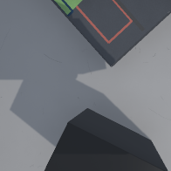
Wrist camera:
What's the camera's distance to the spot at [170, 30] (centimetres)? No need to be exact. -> The z-distance from the camera to the spot at [170, 30] is 17 cm.
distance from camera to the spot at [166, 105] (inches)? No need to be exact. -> From the lens, the spot at [166, 105] is about 7 in away.
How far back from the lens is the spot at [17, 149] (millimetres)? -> In camera coordinates, the spot at [17, 149] has a depth of 193 mm.
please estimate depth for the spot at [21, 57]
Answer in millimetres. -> The camera sees the spot at [21, 57] at a depth of 191 mm.
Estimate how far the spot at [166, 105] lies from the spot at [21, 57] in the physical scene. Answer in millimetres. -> Taking depth into account, the spot at [21, 57] and the spot at [166, 105] are 130 mm apart.
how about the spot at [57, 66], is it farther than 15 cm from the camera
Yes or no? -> yes
